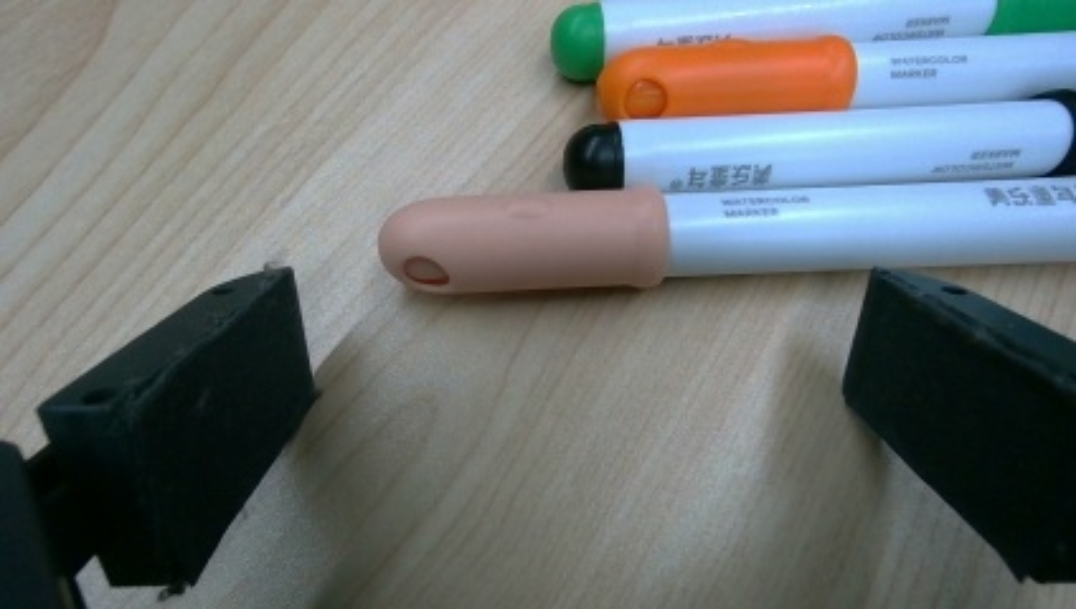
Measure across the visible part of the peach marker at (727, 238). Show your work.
Physical size ≈ 1.3 cm
Opposite edges: (726, 194), (729, 273)
Apparent size = √((729 − 726)² + (273 − 194)²) = 79 px
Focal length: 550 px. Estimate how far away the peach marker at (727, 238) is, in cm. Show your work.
Depth = focal length × physical size / apparent size = 550 × 1.3 / 79 = 9.1 cm
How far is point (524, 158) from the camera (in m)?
0.11
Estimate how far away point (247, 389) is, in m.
0.06
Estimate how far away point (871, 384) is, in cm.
8.1
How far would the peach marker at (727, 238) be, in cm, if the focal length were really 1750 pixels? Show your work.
Depth = focal length × physical size / apparent size = 1750 × 1.3 / 79 = 28.8 cm
